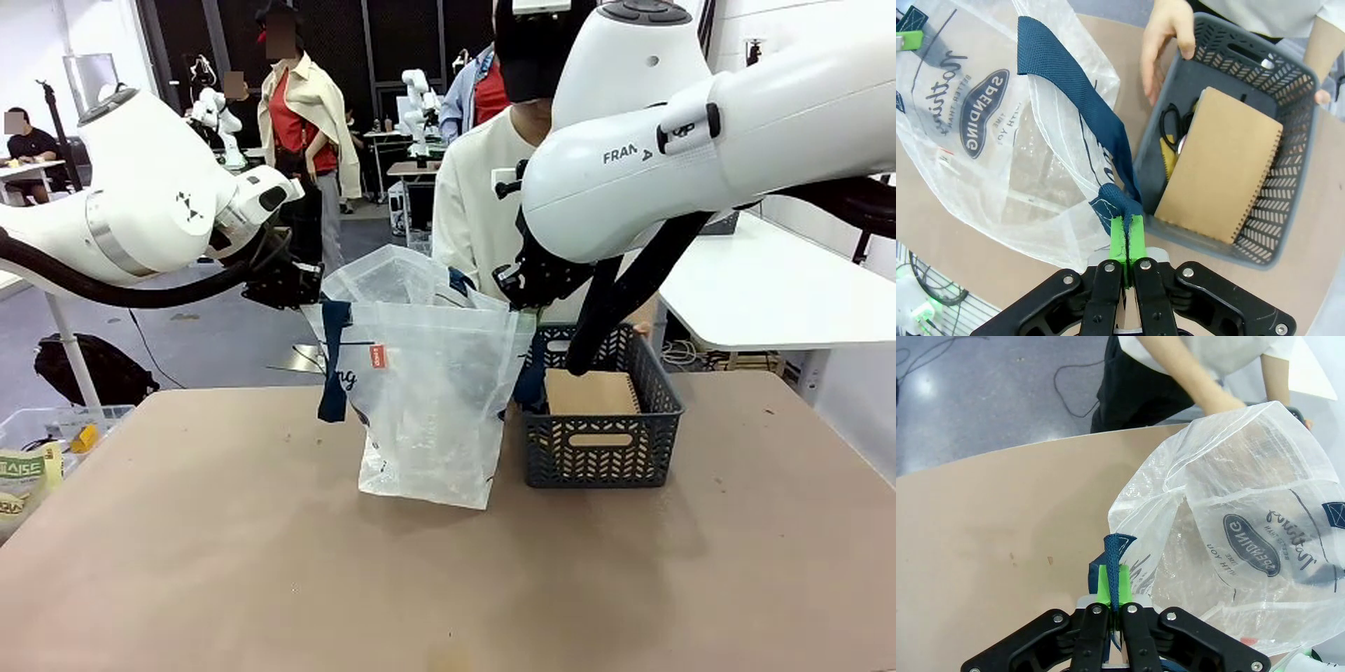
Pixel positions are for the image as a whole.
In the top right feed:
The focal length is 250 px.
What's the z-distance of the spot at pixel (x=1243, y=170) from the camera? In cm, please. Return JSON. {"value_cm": 38.5}
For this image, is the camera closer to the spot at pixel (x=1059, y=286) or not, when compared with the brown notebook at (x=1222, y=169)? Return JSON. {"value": true}
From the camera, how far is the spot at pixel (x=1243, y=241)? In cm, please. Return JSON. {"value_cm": 38.3}
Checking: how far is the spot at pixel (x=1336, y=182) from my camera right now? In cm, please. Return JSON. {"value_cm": 39.5}
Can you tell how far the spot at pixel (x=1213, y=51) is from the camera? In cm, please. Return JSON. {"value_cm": 37.0}
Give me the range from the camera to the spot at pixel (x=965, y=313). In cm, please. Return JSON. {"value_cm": 54.3}
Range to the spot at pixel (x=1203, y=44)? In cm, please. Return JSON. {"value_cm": 36.1}
